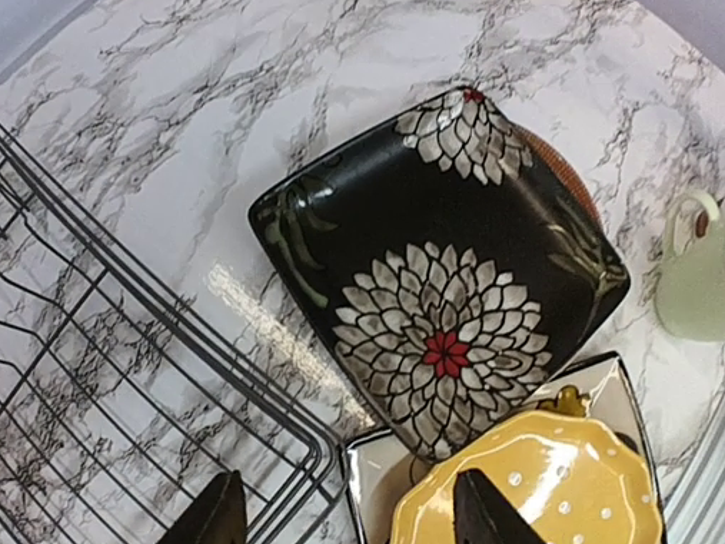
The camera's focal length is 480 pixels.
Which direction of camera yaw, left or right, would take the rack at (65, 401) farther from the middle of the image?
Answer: Right
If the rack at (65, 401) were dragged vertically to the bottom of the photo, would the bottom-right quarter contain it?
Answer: No
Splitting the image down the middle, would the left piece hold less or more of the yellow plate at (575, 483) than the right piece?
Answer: Less
